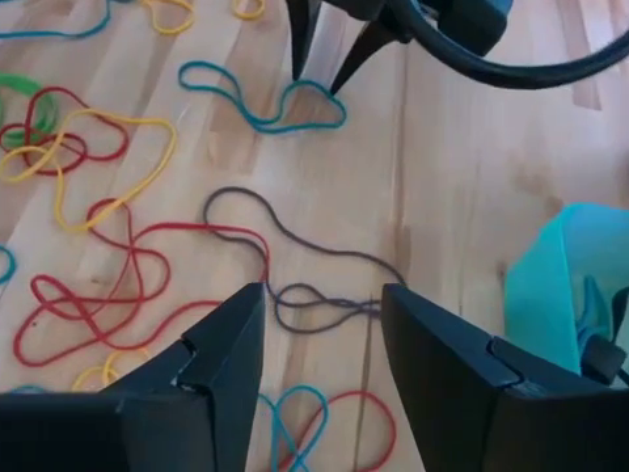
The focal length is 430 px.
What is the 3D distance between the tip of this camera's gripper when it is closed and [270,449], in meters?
0.144

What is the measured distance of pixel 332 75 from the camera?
0.338 meters

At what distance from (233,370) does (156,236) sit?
0.684 feet

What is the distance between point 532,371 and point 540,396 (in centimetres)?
1.1

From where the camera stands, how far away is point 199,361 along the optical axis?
0.215 feet

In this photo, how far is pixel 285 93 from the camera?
324 millimetres

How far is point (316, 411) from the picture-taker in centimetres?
22.9

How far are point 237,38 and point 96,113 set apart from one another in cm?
12.8

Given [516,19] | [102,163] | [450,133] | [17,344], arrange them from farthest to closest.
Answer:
1. [516,19]
2. [450,133]
3. [102,163]
4. [17,344]

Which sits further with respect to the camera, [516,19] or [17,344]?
[516,19]

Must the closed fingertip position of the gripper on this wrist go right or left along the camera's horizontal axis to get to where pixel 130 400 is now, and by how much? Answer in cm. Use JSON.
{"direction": "left", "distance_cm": 2.0}

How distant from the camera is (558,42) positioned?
0.391 meters

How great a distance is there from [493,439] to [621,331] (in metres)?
0.269

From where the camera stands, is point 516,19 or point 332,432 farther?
point 516,19

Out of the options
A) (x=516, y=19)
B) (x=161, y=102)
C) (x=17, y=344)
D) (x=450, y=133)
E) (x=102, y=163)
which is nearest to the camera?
(x=17, y=344)

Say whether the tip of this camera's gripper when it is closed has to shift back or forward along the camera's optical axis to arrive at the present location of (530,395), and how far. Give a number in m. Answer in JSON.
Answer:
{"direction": "back", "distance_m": 0.054}

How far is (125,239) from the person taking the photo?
0.839 feet

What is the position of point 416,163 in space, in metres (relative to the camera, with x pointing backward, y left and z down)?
(-0.311, -0.072, -0.052)

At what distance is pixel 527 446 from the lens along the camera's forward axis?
0.179 feet

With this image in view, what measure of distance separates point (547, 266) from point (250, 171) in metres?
0.186

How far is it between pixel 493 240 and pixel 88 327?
25.7cm

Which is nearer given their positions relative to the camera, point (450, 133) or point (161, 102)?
point (161, 102)

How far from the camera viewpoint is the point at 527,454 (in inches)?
2.15

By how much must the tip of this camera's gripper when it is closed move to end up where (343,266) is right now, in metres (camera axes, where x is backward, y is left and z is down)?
(-0.158, -0.013, 0.001)

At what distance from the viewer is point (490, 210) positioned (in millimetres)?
301

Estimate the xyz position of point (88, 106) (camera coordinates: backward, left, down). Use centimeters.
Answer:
(-29.4, 16.1, -9.2)

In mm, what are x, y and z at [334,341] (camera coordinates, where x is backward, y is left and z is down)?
(-247, -11, 61)
